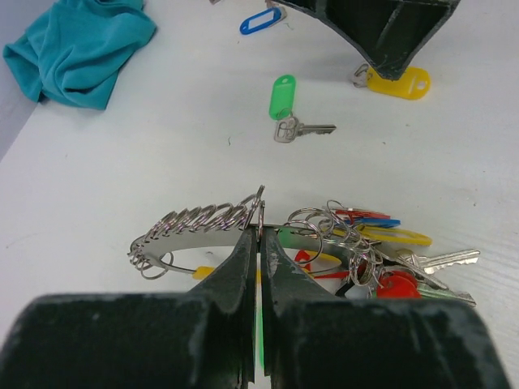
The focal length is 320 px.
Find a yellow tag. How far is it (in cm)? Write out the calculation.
Position in the image: (413, 85)
Endpoints: (366, 82), (430, 83)
Apparent span = √((430 − 366)² + (83 − 82)²) = 64 px
Actual span ≈ 4.6 cm
Depth = focal length × actual span / apparent span = 320 × 4.6 / 64 = 23.0 cm
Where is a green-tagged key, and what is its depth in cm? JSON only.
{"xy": [284, 88], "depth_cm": 28.7}
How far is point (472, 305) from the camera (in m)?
0.17
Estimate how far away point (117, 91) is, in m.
0.41
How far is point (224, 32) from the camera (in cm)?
35.9
